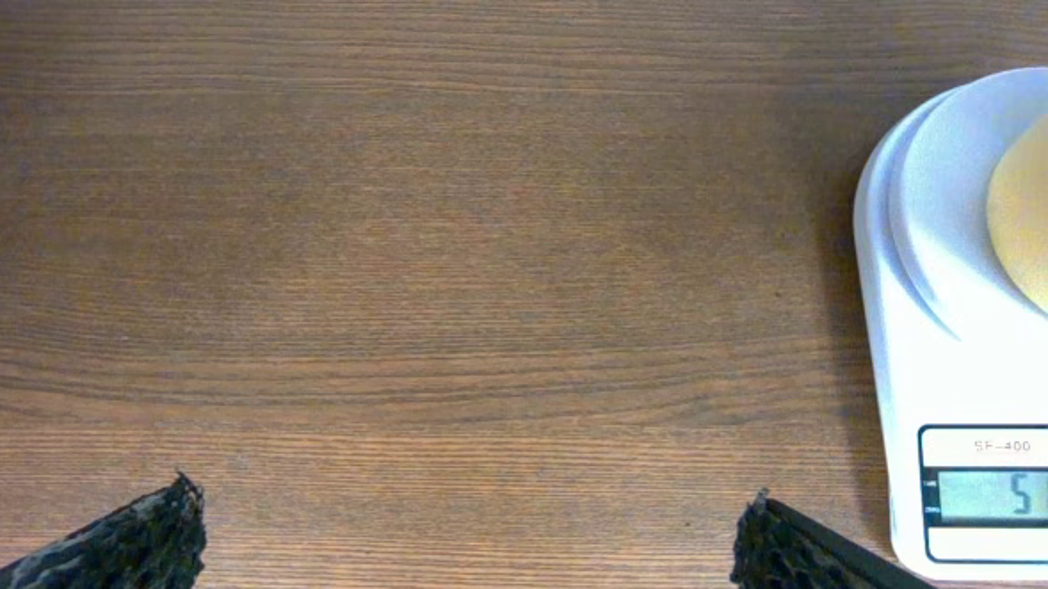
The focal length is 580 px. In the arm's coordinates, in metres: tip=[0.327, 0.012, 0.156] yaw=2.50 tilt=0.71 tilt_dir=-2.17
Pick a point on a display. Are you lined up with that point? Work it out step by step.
Display: at (1002, 495)
Spot straight below the gripper: (489, 490)
Gap right in the image: about 0.211 m
Gap up in the image: about -0.001 m
Image right, in the arm's axes = (cos(yaw), sin(yaw)) = (cos(2.50), sin(2.50)) = (-0.801, 0.598)
Image up, in the arm's axes = (-sin(yaw), cos(yaw)) = (-0.598, -0.801)
Move = gap right * image right + gap up * image up = 0.211 * (-0.801, 0.598) + (-0.001) * (-0.598, -0.801) = (-0.168, 0.127) m
Goal = tip + move = (0.327, 0.012) + (-0.168, 0.127) = (0.159, 0.139) m
Length of the move = sqrt((-0.168)^2 + 0.127^2) = 0.211 m
Lined up (within 0.02 m)? 0.211 >= 0.02, so no
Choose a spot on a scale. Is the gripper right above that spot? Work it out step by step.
Scale: at (954, 326)
Spot straight below the gripper: (489, 490)
Gap right in the image: about 0.196 m
Gap up in the image: about 0.068 m
Image right, in the arm's axes = (cos(yaw), sin(yaw)) = (cos(2.50), sin(2.50)) = (-0.801, 0.598)
Image up, in the arm's axes = (-sin(yaw), cos(yaw)) = (-0.598, -0.801)
Move = gap right * image right + gap up * image up = 0.196 * (-0.801, 0.598) + 0.068 * (-0.598, -0.801) = (-0.198, 0.063) m
Goal = tip + move = (0.327, 0.012) + (-0.198, 0.063) = (0.129, 0.075) m
Length of the move = sqrt((-0.198)^2 + 0.063^2) = 0.208 m
Lined up (within 0.02 m)? 0.208 >= 0.02, so no
